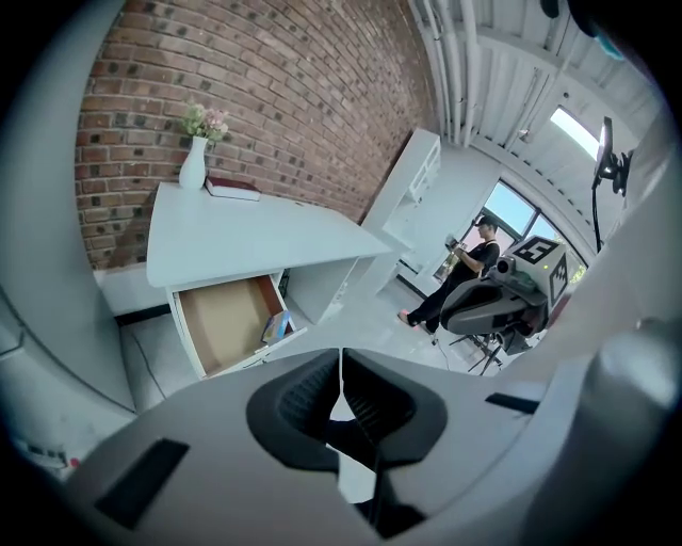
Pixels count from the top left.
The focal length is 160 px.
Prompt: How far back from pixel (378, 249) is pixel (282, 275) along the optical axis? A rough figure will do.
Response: 0.3 m

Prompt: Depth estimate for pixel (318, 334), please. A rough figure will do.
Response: 1.3 m

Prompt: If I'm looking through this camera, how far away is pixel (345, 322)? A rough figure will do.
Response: 1.5 m

